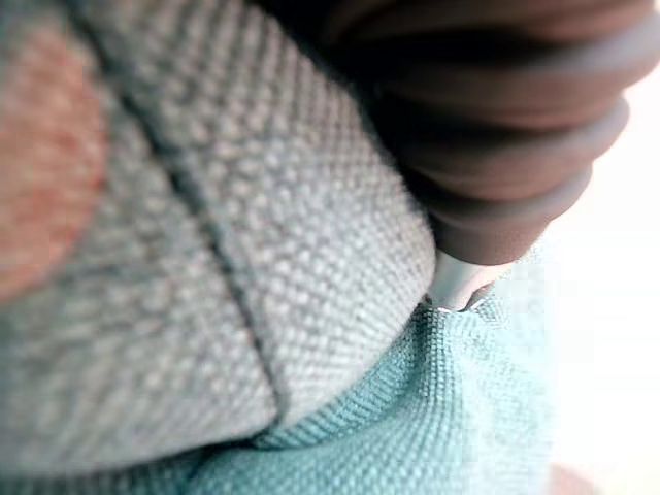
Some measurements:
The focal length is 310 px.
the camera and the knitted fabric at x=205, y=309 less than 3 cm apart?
no
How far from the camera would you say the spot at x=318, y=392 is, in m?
roughly 0.071 m
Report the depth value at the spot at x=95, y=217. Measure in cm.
roughly 4.7 cm
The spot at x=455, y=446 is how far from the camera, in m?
roughly 0.076 m
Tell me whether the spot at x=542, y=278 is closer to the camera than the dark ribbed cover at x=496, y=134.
no
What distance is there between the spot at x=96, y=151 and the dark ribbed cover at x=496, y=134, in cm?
roughly 6.0 cm
